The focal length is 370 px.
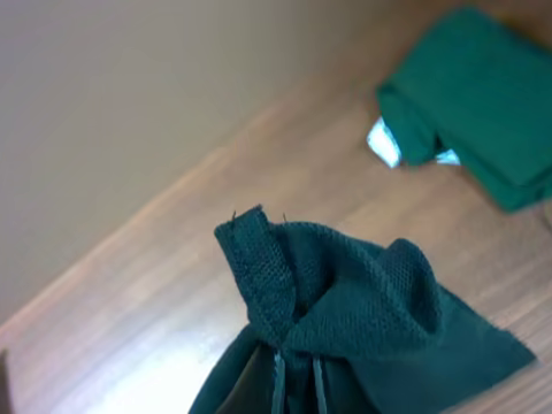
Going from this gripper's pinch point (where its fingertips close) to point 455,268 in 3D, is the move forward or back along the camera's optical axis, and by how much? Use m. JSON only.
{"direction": "forward", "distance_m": 0.331}

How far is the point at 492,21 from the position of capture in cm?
45.4

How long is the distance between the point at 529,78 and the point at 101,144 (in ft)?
1.983

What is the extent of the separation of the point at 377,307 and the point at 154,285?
2.022 feet

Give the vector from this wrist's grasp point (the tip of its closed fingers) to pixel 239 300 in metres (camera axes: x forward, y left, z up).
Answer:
(0.455, 0.059, -0.102)

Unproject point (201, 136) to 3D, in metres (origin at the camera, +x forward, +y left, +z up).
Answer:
(0.674, 0.130, 0.126)

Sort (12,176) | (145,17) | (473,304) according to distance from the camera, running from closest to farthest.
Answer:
(473,304) → (145,17) → (12,176)

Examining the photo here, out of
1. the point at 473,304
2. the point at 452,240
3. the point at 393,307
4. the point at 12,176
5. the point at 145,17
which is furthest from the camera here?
the point at 12,176

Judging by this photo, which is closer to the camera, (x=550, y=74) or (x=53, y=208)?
(x=550, y=74)

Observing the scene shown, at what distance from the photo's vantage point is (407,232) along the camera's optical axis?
46.9cm

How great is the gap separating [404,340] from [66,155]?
627 millimetres

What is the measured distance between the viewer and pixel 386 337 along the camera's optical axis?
76 millimetres

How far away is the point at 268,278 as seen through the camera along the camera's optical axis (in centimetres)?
7.9

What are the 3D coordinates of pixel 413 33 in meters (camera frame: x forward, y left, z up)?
(0.595, -0.227, 0.285)

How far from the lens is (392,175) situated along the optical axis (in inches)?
20.16

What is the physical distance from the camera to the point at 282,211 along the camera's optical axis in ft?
1.895

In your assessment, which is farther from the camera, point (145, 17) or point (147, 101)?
point (147, 101)

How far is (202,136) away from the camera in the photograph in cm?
67.4

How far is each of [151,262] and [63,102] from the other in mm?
285

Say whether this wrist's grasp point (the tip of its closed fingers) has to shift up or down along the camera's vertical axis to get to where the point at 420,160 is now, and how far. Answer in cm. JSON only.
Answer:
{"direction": "up", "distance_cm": 9.6}

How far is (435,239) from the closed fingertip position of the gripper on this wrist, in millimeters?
403

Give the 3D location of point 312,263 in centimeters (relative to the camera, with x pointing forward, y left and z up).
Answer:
(8.0, -0.8, -1.2)

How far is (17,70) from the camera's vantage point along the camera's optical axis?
481mm

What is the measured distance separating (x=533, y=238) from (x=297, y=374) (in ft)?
1.425

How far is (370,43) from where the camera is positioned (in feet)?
2.066

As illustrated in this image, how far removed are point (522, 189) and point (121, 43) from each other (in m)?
0.535

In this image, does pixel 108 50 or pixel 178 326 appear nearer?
pixel 108 50
